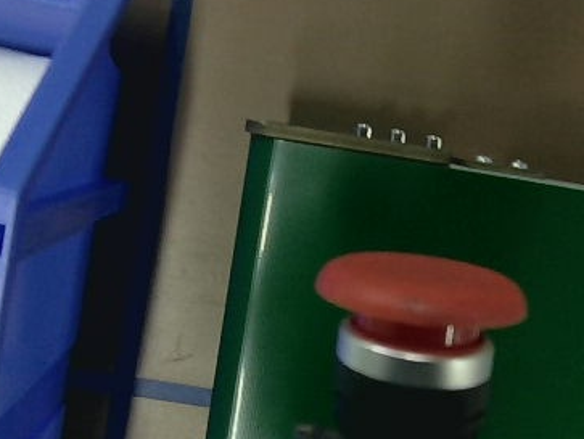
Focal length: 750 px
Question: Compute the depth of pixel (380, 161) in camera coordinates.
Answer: 28.1 cm

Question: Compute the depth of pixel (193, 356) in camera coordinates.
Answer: 37.1 cm

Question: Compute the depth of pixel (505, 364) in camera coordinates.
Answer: 29.4 cm

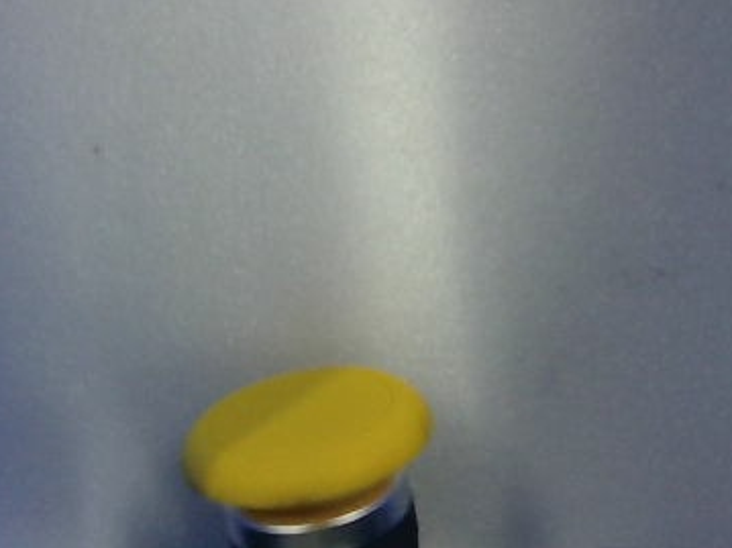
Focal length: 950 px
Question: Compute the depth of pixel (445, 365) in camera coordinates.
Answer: 16.5 cm

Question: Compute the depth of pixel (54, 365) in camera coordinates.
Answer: 16.3 cm

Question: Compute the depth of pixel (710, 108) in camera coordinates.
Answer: 15.6 cm

